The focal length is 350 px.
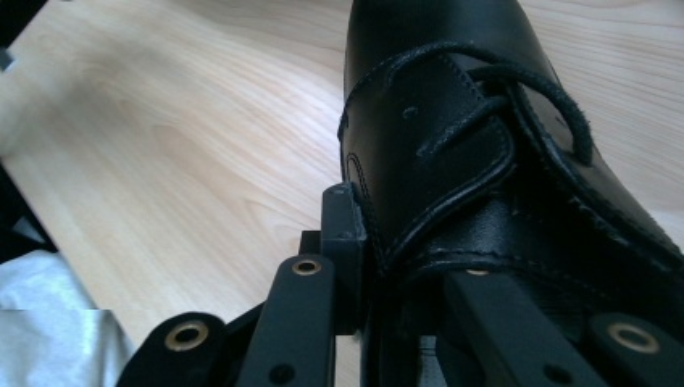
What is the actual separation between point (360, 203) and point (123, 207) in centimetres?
25.6

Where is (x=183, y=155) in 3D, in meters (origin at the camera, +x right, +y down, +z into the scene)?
(-0.123, -0.029, 0.273)

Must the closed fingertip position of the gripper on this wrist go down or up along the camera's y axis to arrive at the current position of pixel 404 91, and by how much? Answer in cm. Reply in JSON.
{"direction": "up", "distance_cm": 3.4}

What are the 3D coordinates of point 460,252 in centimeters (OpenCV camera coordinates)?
(2.4, 1.2, 7.1)

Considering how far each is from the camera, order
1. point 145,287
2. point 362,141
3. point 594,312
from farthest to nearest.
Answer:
point 145,287 → point 362,141 → point 594,312

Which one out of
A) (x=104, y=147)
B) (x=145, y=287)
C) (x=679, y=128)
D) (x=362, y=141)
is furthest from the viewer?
(x=104, y=147)

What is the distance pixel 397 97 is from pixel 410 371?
69 mm

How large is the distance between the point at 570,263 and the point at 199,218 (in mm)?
230

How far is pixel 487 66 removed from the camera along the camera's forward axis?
0.087 meters

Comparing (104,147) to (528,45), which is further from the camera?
(104,147)

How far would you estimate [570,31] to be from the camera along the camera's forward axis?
0.658 feet

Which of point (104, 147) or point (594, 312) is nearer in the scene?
point (594, 312)

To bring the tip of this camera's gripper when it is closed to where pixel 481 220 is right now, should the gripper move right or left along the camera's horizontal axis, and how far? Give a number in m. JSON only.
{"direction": "right", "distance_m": 0.021}

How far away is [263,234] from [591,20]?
0.759ft

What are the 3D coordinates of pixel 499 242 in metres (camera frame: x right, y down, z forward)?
(0.032, 0.010, 0.070)

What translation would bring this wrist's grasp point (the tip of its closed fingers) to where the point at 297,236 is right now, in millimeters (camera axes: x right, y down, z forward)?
(-36, 20, 104)

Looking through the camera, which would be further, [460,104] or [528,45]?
[528,45]

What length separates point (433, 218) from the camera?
0.242 feet

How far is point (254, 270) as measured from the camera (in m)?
0.219

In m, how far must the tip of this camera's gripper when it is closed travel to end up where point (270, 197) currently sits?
0.132

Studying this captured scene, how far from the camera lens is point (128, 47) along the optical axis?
13.72 inches

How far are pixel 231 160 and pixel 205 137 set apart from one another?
0.117ft

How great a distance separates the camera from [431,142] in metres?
0.082

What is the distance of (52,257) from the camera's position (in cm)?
31.7

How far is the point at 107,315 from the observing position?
0.813ft

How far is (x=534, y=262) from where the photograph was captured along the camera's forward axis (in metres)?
0.068

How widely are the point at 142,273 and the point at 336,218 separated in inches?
8.66
